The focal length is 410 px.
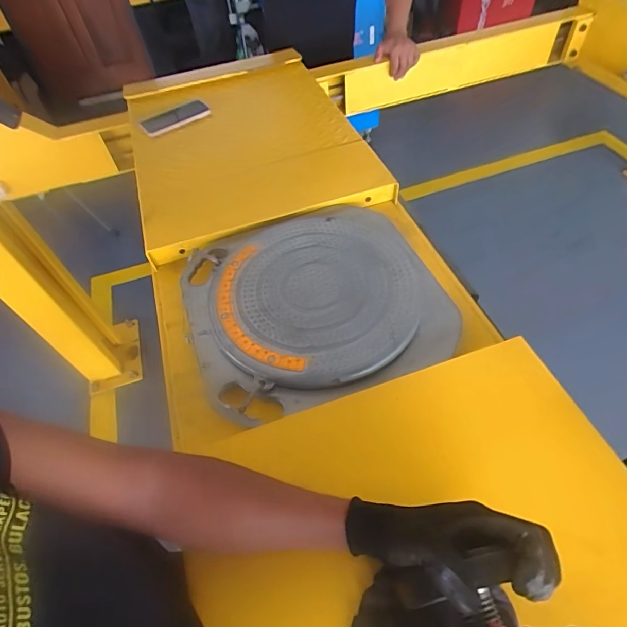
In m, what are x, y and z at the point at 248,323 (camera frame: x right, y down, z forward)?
(-0.098, 0.014, 0.618)

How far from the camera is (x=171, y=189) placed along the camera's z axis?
1.459 metres

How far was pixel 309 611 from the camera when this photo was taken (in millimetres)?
402

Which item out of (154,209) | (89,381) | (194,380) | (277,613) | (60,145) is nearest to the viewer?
(277,613)

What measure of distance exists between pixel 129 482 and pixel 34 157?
1.125 metres

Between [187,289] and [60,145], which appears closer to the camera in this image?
[187,289]

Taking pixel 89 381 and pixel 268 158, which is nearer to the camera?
pixel 268 158

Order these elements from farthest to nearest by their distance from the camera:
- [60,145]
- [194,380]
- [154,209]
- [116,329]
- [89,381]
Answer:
[116,329] → [89,381] → [154,209] → [60,145] → [194,380]

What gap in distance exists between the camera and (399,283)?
64.6 cm

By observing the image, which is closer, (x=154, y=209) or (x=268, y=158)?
(x=268, y=158)

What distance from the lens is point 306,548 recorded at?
40.8cm

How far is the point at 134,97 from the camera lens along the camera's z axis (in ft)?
3.765

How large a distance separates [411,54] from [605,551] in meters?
1.290

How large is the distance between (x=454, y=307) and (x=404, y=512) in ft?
1.127

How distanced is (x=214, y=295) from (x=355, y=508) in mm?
391

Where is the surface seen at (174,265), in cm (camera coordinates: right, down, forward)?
(-26.4, -9.0, 77.7)

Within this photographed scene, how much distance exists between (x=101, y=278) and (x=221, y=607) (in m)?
2.140

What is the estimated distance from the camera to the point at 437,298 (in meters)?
0.638

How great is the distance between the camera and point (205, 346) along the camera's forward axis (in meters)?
0.626

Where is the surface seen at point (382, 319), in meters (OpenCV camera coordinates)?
(0.101, 0.009, 0.599)

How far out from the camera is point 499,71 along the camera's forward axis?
1.406 m

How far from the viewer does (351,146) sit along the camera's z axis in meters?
0.902

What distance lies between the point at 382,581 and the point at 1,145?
133.0 centimetres
